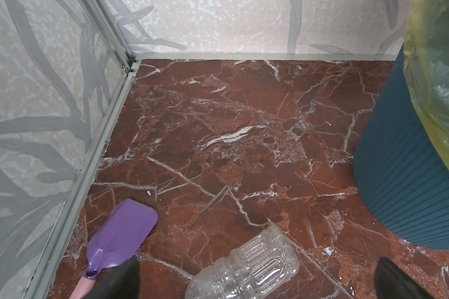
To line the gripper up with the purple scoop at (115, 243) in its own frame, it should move 18.7 cm to the left and 17.1 cm down.
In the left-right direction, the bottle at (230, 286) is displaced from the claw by 2.8 cm to the left.
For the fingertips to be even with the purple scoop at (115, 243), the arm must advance 15.8 cm.
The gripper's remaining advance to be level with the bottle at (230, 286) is 9.7 cm.
